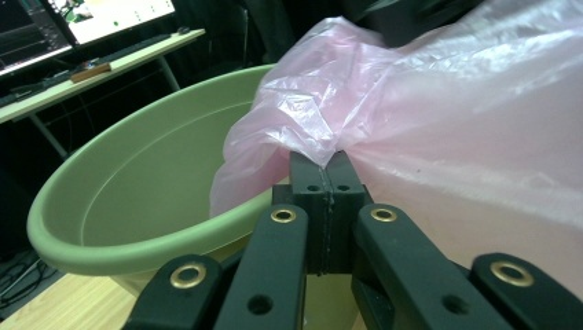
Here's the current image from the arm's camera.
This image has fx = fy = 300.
Prompt: Tell me the distance from the viewpoint to the point at (197, 68). A rough figure will do.
Response: 215 centimetres.

Prompt: Tell me the distance from the viewpoint to the point at (312, 204). A rough figure will do.
Response: 8 centimetres.

Prompt: Tell me the distance from the viewpoint to the point at (223, 48). A rough figure will do.
Response: 217 centimetres.

Prompt: Tell me the distance from the viewpoint to the point at (70, 206). A rough figure will do.
Response: 20 centimetres.

Prompt: Tell me the distance from the viewpoint to the point at (143, 211). A rough figure will do.
Response: 26 centimetres.

Prompt: Tell me the distance from the viewpoint to the point at (98, 263). A rough figure will do.
Response: 12 centimetres.

